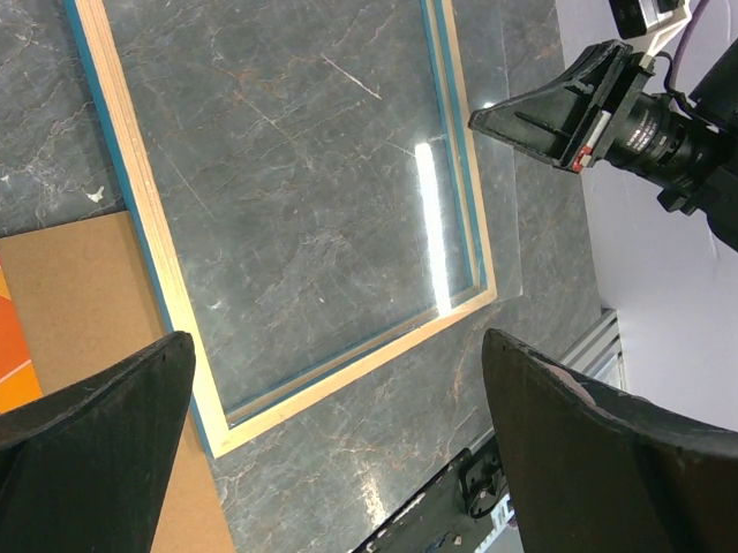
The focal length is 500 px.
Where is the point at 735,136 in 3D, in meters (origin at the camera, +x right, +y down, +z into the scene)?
(0.281, -0.108, 0.396)

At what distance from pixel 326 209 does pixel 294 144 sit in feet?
0.188

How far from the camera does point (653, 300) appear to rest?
2.411ft

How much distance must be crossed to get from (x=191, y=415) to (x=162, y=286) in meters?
0.094

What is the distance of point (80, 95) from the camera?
28.2cm

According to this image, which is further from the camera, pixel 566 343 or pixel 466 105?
pixel 566 343

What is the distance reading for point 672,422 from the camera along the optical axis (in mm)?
83

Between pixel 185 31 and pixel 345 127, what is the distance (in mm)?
143

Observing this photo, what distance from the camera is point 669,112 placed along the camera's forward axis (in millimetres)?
401

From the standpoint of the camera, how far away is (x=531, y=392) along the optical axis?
11.2 cm

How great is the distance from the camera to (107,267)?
29.2cm

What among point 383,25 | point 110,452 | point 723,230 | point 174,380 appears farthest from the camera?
point 383,25

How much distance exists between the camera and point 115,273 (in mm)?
295

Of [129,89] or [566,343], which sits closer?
[129,89]

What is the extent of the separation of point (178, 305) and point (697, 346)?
2.340 ft

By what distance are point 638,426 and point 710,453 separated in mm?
19

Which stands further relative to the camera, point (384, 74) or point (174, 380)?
point (384, 74)

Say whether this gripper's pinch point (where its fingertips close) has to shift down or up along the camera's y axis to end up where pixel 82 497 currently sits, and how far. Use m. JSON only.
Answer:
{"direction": "down", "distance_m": 0.019}

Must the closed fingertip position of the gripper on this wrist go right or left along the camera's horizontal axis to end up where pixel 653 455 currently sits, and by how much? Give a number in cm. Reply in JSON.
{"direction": "right", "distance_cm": 4.9}

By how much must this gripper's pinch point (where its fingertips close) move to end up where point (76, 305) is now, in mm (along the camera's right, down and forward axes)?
(-161, -2, 132)

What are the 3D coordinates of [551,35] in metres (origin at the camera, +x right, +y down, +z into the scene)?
(0.228, -0.303, 0.635)

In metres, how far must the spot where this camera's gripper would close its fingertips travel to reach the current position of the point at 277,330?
0.238

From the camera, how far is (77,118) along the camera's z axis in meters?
0.282

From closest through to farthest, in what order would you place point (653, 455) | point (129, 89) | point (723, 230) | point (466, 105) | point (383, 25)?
point (653, 455) → point (129, 89) → point (723, 230) → point (383, 25) → point (466, 105)

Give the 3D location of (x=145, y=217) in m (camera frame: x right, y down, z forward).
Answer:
(-0.135, -0.036, 0.293)

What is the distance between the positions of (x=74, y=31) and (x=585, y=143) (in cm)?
36.2

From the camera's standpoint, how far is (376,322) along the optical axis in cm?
44.9
